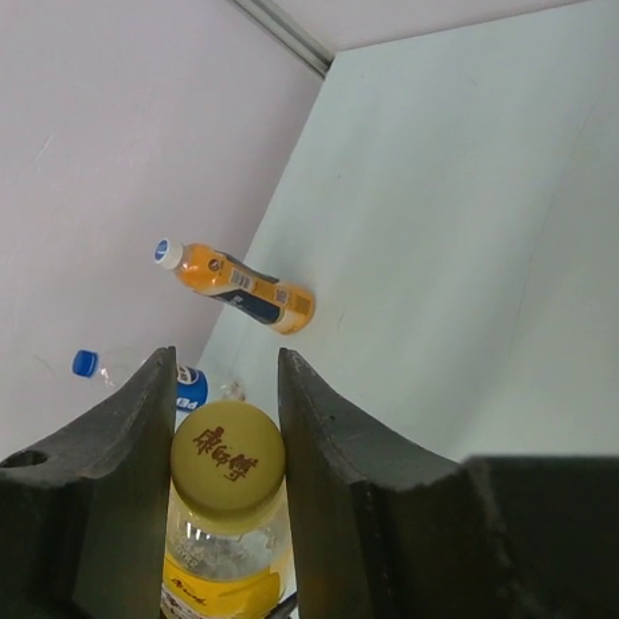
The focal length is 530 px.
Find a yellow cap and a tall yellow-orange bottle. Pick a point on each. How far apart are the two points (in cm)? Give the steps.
Yellow cap: at (228, 458), depth: about 12.7 cm
Tall yellow-orange bottle: at (278, 304), depth: about 63.8 cm
Difference across the image: about 6.5 cm
Depth difference = 63.8 - 12.7 = 51.1 cm
Total distance = sqrt(difference across the image^2 + depth difference^2) = sqrt(6.5^2 + 51.1^2) = 51.5 cm
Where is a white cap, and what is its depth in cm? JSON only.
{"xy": [168, 253], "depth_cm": 56.5}
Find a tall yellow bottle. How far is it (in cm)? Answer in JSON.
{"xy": [214, 484], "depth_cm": 12.3}
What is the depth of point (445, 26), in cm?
65.7
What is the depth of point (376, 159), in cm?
68.1
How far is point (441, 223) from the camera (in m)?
0.570
